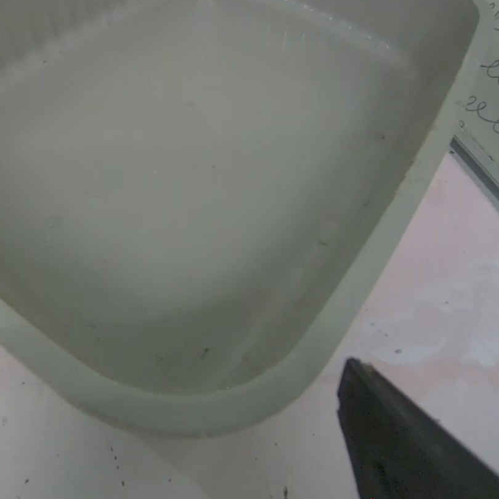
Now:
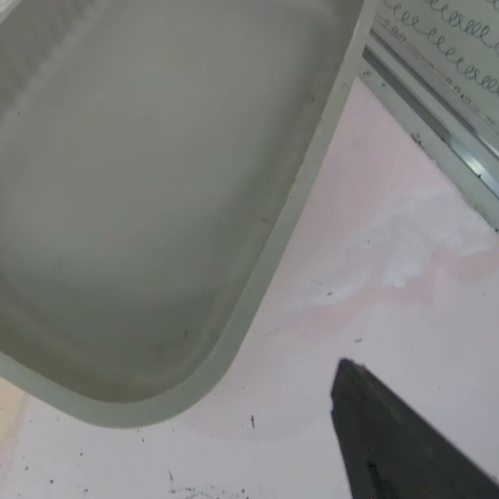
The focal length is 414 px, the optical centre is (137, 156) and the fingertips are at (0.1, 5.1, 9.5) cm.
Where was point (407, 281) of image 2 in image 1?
[496, 361]
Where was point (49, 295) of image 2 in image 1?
[33, 257]
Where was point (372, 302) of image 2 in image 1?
[453, 376]
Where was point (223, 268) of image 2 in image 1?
[265, 286]
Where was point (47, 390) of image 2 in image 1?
[31, 341]
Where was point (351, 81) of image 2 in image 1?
[449, 126]
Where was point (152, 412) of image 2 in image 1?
[173, 416]
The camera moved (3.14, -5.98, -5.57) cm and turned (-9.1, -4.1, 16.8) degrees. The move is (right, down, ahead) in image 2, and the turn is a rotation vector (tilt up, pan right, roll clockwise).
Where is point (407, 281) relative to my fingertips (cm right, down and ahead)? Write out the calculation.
In image 1: (496, 361)
Lens distortion: small
Without the rotation = (496, 361) rotated by (9.1, 4.1, -16.8) degrees = (570, 180)
Shift in x = 570 - 407 = 163 px
Pixels from centre = 570 - 137 = 433 px
Depth = (focal length * move right - pixels from centre * move ahead) / shift = (414 * 3.14 - 433 * (-5.57)) / 163 = (1299.96 - (-2411.81)) / 163 = 3711.77 / 163 = 22.8 cm
Right of the camera ≈ 14.9 cm
Down from the camera ≈ 6.4 cm
From the fingertips = (right, down, depth) - fingertips = (14.9, 6.4, 22.8) - (0.1, 5.1, 9.5) = (14.8, 1.3, 13.3) cm
Between the fingers? no
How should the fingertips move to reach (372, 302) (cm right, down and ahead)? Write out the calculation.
In image 1: (453, 376)
Lens distortion: small
Without the rotation = (453, 376) rotated by (9.1, 4.1, -16.8) degrees = (526, 206)
Shift in x = 526 - 372 = 154 px
Pixels from centre = 526 - 137 = 389 px
Depth = (focal length * move right - pixels from centre * move ahead) / shift = (414 * 3.14 - 389 * (-5.57)) / 154 = (1299.96 - (-2166.73)) / 154 = 3466.69 / 154 = 22.5 cm
Right of the camera ≈ 12.8 cm
Down from the camera ≈ 7.4 cm
From the fingertips = (right, down, depth) - fingertips = (12.8, 7.4, 22.5) - (0.1, 5.1, 9.5) = (12.7, 2.3, 13.0) cm
Between the fingers? no
